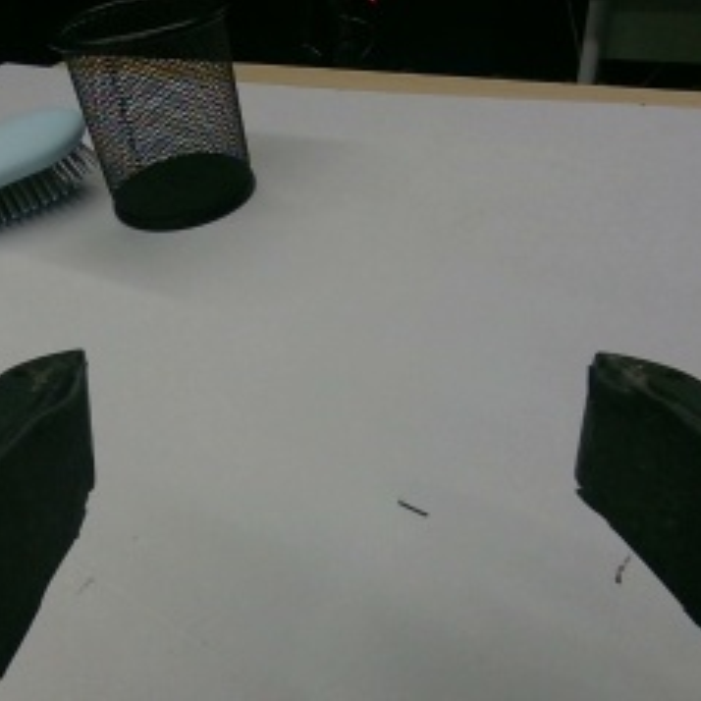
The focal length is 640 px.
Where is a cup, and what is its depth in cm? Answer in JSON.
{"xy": [142, 45], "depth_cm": 28.3}
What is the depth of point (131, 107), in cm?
30.2
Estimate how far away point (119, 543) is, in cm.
19.9
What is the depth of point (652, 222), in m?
0.287
